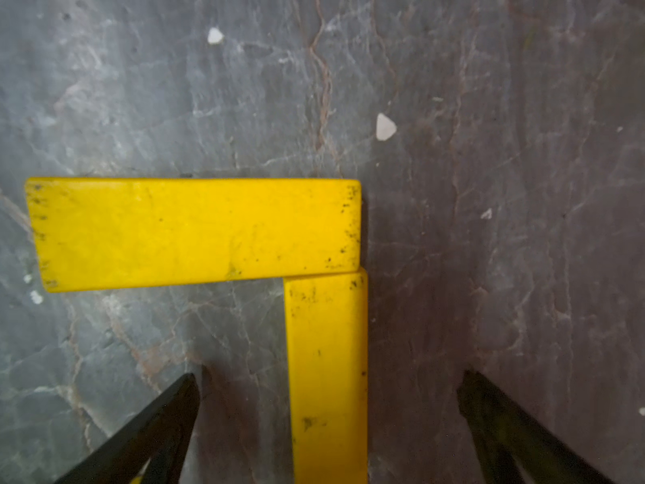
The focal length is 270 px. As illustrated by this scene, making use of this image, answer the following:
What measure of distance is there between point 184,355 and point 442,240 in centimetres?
11.5

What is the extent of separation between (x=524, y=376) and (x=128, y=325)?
0.189m

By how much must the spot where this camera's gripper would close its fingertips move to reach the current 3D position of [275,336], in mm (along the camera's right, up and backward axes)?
(-21, 13, -15)

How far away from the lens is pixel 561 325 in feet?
0.479

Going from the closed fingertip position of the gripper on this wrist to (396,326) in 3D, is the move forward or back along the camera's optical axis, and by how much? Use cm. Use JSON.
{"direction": "forward", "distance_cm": 2.9}

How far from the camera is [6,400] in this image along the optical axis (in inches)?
3.67

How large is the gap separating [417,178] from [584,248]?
0.346 feet

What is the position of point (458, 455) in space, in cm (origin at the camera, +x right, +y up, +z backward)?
(7.4, -10.7, -14.7)

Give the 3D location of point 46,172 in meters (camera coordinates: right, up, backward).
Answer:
(-0.084, 0.020, -0.084)

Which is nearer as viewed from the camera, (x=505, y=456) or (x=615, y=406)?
(x=505, y=456)

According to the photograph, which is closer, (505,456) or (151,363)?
(505,456)

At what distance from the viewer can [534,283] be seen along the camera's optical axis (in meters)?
0.137

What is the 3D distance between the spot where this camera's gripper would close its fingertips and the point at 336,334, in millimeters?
18

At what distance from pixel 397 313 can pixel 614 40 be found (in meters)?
0.157

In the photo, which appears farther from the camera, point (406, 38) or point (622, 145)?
point (622, 145)

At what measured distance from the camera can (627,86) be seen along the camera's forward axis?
129 mm

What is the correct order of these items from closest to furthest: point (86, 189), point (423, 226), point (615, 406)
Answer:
point (86, 189)
point (423, 226)
point (615, 406)

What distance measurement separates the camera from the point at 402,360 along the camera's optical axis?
0.129 metres

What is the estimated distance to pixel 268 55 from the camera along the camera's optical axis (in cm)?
9.4

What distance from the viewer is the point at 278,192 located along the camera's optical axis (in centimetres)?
8.7

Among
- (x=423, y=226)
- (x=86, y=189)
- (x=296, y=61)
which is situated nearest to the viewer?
(x=86, y=189)

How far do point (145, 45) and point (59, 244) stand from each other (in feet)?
0.199

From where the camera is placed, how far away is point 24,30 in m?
0.077

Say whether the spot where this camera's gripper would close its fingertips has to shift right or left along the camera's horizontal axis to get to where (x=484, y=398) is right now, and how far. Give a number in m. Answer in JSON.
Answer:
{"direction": "right", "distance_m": 0.048}

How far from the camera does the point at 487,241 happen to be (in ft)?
0.415

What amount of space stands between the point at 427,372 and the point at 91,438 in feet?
0.455

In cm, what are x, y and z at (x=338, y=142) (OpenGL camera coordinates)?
(0.6, 3.6, -10.3)
